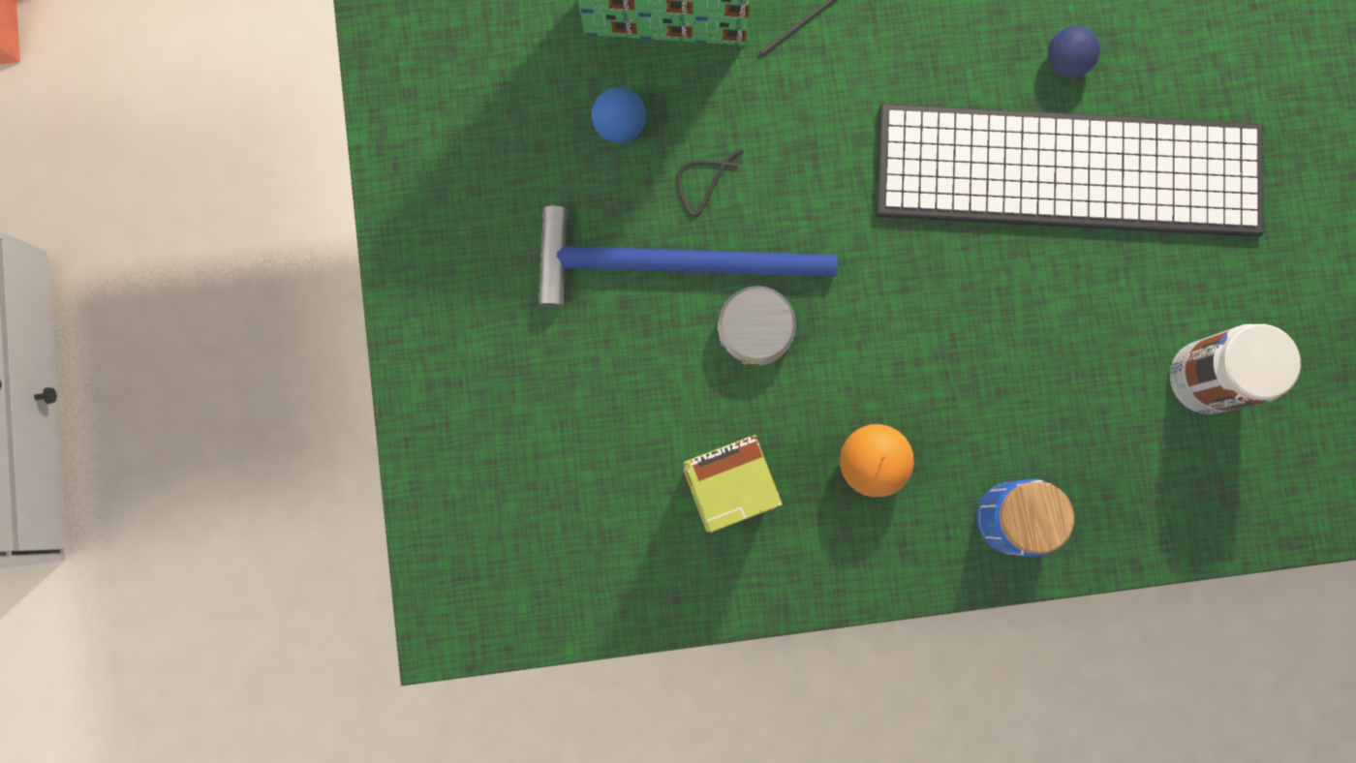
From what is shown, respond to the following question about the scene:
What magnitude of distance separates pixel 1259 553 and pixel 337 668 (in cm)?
136.7

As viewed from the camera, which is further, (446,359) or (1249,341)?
(446,359)

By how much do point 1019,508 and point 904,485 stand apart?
143 millimetres

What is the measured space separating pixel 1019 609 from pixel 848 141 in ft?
3.05

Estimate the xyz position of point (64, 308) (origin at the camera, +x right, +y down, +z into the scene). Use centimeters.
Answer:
(-103.3, -12.3, 196.7)

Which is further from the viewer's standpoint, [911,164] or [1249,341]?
[911,164]

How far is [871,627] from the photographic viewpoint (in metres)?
1.90

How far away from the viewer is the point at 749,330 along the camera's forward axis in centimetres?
127.8

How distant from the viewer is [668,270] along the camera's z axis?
51.41 inches

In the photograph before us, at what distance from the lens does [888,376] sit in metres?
1.31

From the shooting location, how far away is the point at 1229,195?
4.309ft

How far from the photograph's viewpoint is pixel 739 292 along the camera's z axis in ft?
4.21

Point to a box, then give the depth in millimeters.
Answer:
(731, 484), 1091 millimeters

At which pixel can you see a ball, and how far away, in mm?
(1073, 51), 1296 mm

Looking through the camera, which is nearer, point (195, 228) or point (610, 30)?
point (610, 30)

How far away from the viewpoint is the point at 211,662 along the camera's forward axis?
74.64 inches

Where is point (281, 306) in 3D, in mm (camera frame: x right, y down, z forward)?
(-668, -126, 1967)

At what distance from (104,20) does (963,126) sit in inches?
60.37

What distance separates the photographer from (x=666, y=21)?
51.34 inches
